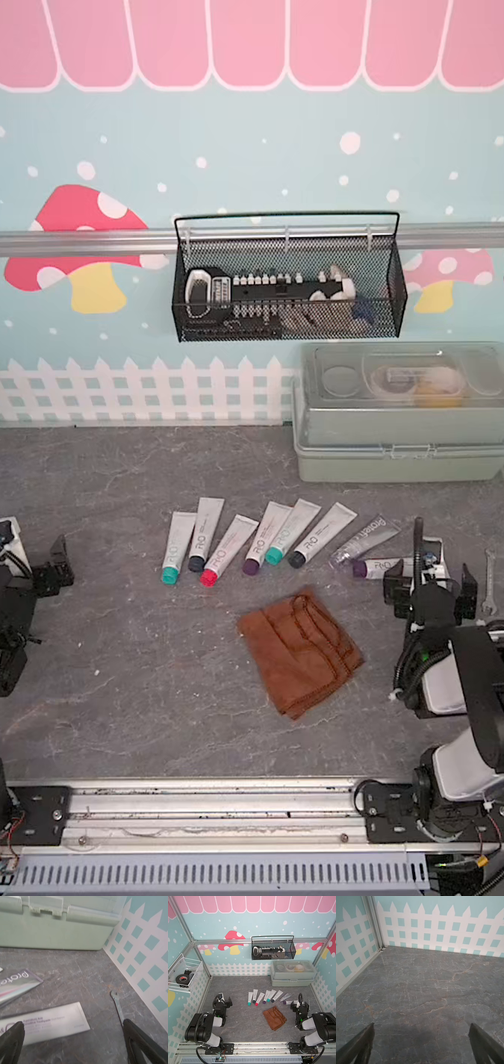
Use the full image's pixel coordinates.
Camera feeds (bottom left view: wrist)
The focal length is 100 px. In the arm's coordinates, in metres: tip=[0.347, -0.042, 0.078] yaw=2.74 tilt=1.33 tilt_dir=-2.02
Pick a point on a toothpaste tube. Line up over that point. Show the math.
Toothpaste tube: pixel (55, 1022)
Where the gripper would land: (63, 1052)
Offset right in the picture ≈ -0.017 m
Offset up in the picture ≈ 0.030 m
Picture right, in the arm's axes = (cos(yaw), sin(yaw)) = (cos(2.74), sin(2.74)) = (-0.920, 0.391)
Picture up, in the arm's axes = (-sin(yaw), cos(yaw)) = (-0.391, -0.920)
Move = offset right × picture right + offset up × picture up = -0.017 × (-0.920, 0.391) + 0.030 × (-0.391, -0.920) = (0.004, -0.034) m
Target = tip + move = (0.347, -0.042) + (0.004, -0.034) = (0.351, -0.076) m
Distance to move = √(0.004² + (-0.034)²) = 0.034 m
Lined up to begin with (within 0.02 m)? 0.034 ≥ 0.02, so no
